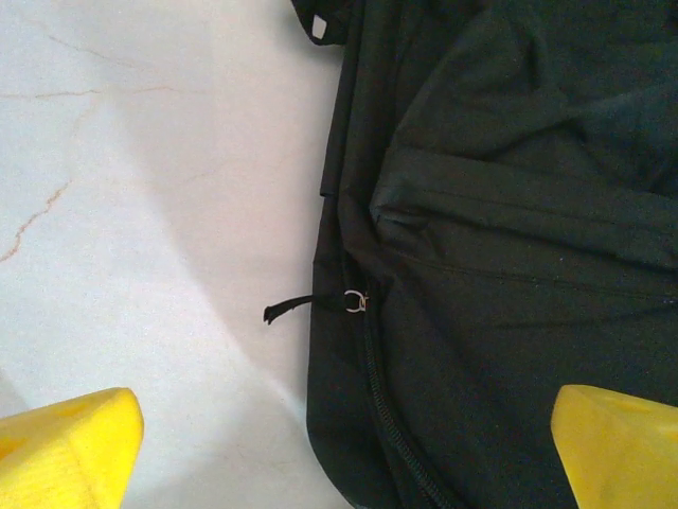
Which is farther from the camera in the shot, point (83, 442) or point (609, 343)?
point (609, 343)

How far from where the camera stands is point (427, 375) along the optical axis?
0.21 m

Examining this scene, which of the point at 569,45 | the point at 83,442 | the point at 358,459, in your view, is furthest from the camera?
the point at 569,45

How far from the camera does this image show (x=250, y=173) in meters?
0.27

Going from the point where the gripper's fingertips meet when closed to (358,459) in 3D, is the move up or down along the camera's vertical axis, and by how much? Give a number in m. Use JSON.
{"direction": "down", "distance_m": 0.074}

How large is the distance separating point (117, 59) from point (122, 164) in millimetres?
77

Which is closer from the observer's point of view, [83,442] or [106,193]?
[83,442]

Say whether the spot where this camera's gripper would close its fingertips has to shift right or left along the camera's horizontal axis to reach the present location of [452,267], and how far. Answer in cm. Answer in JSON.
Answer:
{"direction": "right", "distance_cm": 6.6}

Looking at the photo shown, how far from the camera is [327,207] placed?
25.4 centimetres

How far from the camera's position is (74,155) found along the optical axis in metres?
0.25

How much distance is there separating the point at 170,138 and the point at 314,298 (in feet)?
0.45

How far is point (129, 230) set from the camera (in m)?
0.24

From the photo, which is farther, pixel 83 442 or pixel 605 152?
pixel 605 152

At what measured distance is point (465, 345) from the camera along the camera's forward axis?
237mm

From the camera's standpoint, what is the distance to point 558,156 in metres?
0.25

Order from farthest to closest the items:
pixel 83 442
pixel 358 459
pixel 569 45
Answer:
pixel 569 45
pixel 358 459
pixel 83 442

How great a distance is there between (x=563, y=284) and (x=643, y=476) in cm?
20.7

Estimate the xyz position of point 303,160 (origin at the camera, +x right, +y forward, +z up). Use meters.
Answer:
(-0.025, 0.282, 0.062)

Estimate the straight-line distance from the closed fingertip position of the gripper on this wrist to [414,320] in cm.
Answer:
12.8

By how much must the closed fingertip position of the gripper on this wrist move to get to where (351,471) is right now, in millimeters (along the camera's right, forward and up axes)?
(4, 120, -78)

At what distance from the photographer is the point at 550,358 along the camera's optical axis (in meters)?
0.24

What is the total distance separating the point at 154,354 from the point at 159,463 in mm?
56

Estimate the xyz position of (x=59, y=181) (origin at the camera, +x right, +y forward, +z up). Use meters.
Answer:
(-0.164, 0.241, 0.041)

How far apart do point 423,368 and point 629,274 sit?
0.518 feet

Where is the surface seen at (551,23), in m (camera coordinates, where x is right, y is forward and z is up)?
(0.141, 0.275, 0.152)

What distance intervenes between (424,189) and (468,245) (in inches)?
1.78

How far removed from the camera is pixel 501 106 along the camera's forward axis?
0.805ft
